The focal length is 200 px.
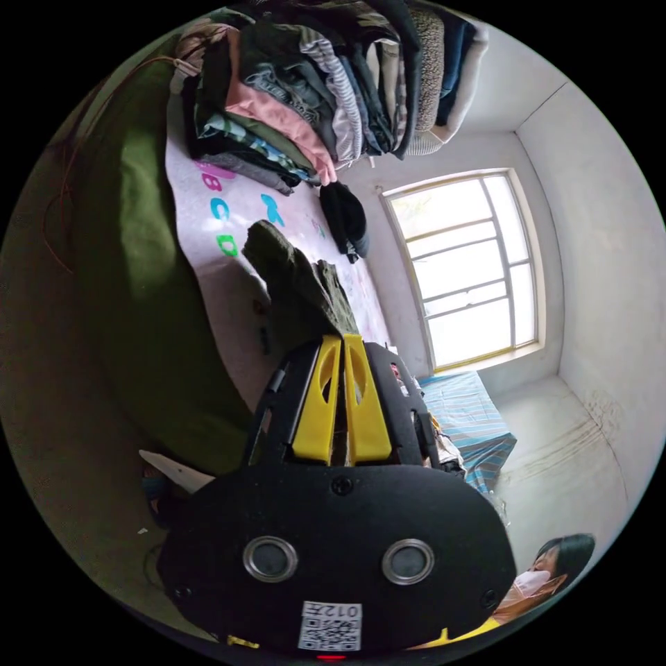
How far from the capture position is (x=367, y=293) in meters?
1.643

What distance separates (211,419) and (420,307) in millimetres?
2583

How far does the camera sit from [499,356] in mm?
2285

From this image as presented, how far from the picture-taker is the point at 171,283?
176 mm

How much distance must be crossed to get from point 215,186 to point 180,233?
15.8 cm

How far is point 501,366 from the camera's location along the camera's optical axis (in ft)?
7.203

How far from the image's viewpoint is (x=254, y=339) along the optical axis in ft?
0.965

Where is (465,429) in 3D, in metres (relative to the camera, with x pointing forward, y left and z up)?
(1.553, -1.284, -0.890)

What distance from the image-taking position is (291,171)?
0.407 metres

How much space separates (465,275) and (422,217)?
93.3cm

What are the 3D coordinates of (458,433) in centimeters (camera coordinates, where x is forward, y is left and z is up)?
(154.4, -119.6, -91.6)

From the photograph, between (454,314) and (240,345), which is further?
(454,314)

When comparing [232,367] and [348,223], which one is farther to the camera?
[348,223]

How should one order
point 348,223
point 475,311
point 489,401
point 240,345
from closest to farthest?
point 240,345 < point 348,223 < point 489,401 < point 475,311

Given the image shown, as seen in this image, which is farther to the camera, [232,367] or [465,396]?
[465,396]

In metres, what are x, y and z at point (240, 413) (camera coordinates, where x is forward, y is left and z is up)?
(0.239, 0.128, -0.102)

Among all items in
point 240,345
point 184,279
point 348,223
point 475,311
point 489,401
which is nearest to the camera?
point 184,279

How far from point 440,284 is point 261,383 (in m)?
2.648

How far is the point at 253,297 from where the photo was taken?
0.313m

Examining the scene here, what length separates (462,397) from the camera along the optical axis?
77.08 inches

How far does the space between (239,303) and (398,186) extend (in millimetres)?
2707

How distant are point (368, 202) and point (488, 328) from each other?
2.381m

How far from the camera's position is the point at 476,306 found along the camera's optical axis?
7.355 feet
